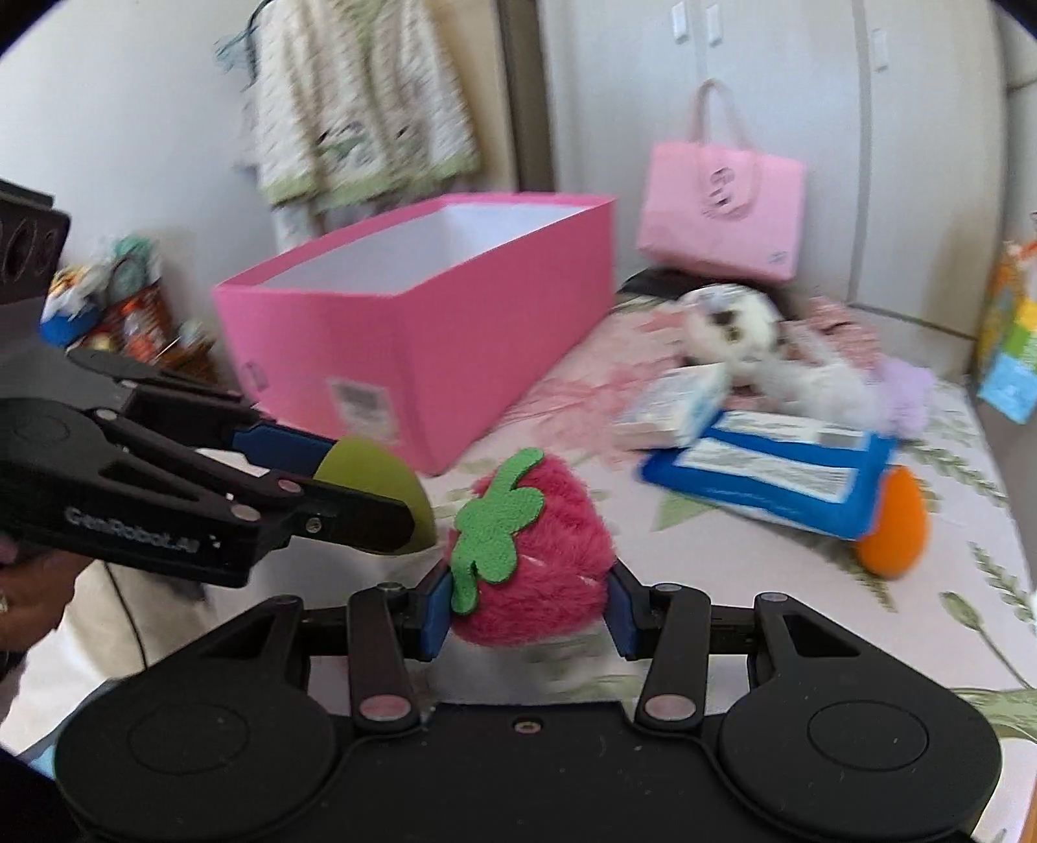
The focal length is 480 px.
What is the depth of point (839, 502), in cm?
17.8
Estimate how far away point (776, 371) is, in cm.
26.9
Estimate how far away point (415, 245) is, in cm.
46.1
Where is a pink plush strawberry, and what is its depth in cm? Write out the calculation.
Position in the image: (532, 558)
Opposite edges: (451, 551), (612, 543)
Apparent span = sqrt((612 - 451)^2 + (551 - 543)^2) = 161 px
Physical span: about 4.3 cm
Distance from the camera = focal length * physical span / apparent span = 480 * 4.3 / 161 = 12.8 cm
